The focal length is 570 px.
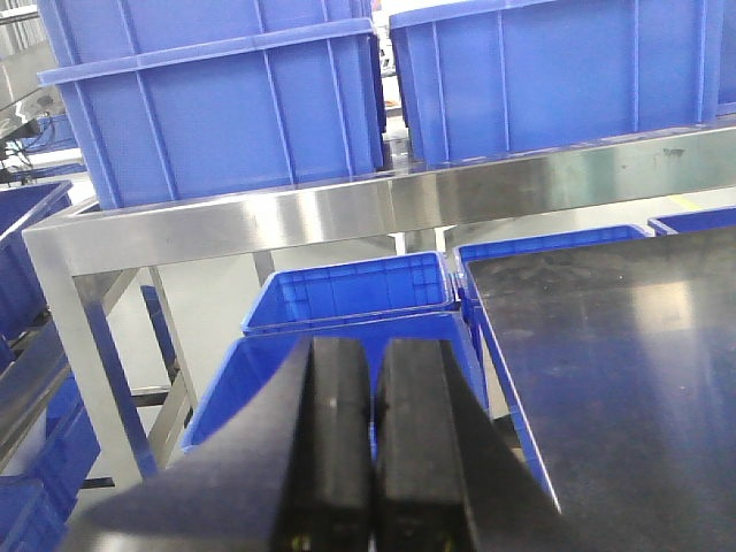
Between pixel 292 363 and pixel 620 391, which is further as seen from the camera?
pixel 620 391

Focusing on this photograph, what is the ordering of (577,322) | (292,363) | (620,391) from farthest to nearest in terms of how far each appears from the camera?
1. (577,322)
2. (620,391)
3. (292,363)

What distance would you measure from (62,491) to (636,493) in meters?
1.162

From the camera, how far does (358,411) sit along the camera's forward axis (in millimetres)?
98

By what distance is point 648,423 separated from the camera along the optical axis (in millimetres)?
332

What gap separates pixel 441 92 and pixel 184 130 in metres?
0.279

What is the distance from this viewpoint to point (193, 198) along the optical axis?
2.090 ft

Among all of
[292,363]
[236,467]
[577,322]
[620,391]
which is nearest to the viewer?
[236,467]

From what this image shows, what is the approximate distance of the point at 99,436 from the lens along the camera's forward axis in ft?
2.259

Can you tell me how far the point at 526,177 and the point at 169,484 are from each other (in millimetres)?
541

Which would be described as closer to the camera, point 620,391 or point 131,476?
point 620,391

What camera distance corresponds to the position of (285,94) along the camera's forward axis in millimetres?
599

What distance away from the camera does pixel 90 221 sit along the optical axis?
60.1 cm

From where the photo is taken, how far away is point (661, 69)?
1.962 ft

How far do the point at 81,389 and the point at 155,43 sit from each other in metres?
0.401

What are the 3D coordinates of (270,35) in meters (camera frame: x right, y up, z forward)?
(-0.085, 0.213, 0.568)

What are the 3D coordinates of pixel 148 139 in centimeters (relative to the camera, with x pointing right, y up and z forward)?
(-22.6, 11.9, 62.2)

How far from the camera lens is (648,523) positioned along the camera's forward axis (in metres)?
0.267

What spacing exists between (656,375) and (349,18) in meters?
0.419

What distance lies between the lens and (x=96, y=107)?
0.614 m

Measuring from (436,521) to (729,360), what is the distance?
38.5cm

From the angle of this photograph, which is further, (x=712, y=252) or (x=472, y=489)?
(x=712, y=252)

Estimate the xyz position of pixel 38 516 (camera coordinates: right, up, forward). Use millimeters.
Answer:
(-571, -483, 1024)
